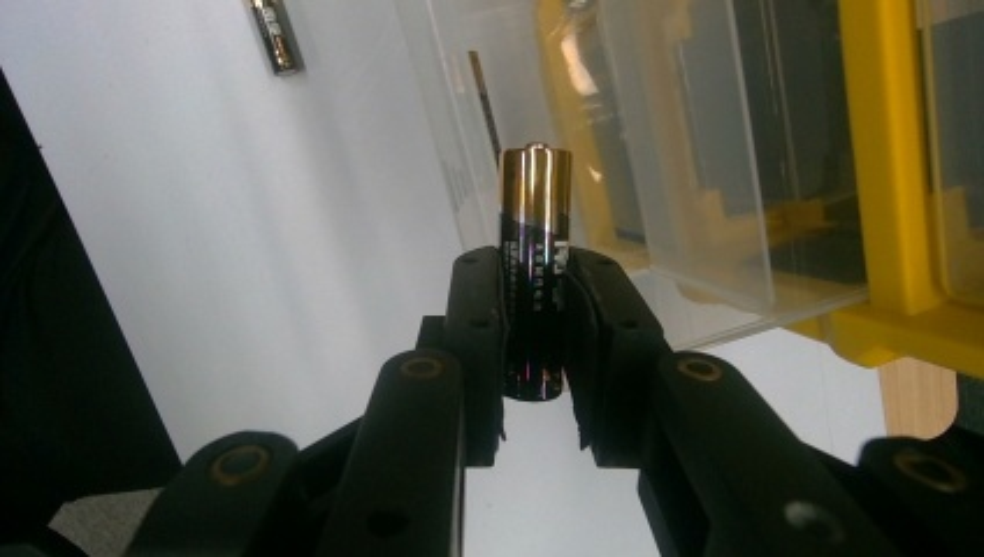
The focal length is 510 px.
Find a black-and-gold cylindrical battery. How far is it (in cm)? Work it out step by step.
Location: (534, 168)
Edge pixels: (534, 145), (534, 400)
Apparent span = 400 - 145 = 255 px
Actual span ~ 5.4 cm
Distance = focal length * actual span / apparent span = 510 * 5.4 / 255 = 10.8 cm
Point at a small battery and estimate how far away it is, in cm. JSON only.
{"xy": [284, 61], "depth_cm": 27.1}
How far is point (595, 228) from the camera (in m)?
0.310
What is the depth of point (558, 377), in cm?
11.0
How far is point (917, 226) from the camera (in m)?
0.124
